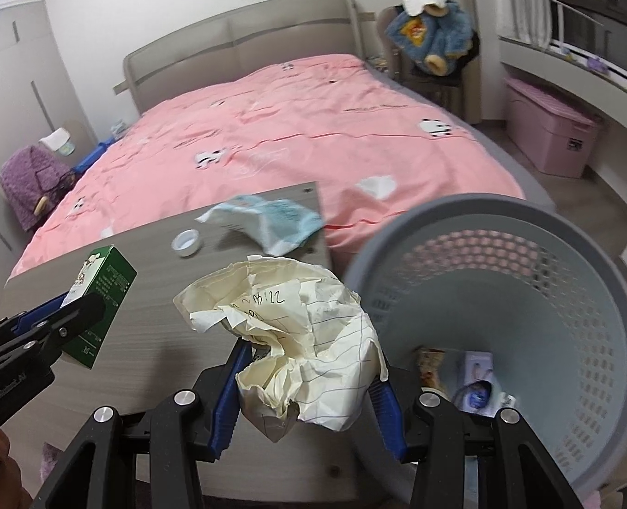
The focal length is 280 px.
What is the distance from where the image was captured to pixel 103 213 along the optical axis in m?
0.583

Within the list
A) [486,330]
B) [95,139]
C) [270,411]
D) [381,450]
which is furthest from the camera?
[95,139]

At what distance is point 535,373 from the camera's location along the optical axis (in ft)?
0.777

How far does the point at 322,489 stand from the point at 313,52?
2.299 meters

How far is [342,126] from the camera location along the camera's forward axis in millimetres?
588

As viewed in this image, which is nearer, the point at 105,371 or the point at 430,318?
the point at 105,371

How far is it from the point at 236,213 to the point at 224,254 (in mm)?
47

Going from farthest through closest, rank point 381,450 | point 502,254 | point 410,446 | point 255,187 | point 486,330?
point 255,187 → point 486,330 → point 502,254 → point 381,450 → point 410,446

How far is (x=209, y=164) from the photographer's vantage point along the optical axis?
60.1cm

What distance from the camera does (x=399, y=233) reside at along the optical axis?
21.5 centimetres

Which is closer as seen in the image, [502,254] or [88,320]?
[88,320]

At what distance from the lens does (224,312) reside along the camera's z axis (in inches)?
4.00

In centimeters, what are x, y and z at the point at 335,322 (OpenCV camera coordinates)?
(0.8, 2.4, 9.7)

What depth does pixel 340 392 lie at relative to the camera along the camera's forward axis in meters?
0.075

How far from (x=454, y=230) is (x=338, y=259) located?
199 millimetres

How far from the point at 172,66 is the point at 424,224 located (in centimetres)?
232.6

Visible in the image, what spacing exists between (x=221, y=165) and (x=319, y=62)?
56.36 inches

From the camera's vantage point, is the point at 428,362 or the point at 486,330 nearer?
the point at 486,330

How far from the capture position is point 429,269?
0.873ft

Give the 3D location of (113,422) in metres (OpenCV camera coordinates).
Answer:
(-0.056, 0.046, 0.054)

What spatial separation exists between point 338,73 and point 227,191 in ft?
3.753

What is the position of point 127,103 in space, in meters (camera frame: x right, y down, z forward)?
(-1.651, -1.397, 1.878)

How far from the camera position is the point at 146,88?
1.695m
